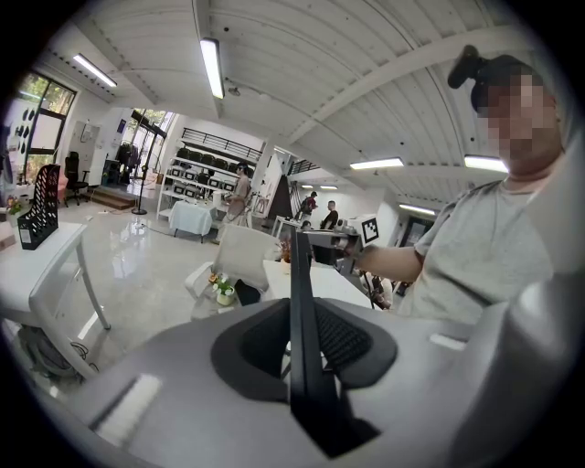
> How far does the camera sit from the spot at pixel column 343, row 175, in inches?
Its depth is about 165.1in.
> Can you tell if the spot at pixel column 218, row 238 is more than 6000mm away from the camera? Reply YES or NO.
NO.
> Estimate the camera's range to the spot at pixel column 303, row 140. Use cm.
It's roughly 321.2cm from the lens.
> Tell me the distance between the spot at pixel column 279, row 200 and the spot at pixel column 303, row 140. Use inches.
It comes to 154.0in.
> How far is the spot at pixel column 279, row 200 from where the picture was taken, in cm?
Estimated at 689.5cm.
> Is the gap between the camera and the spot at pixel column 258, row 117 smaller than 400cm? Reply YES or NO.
YES.
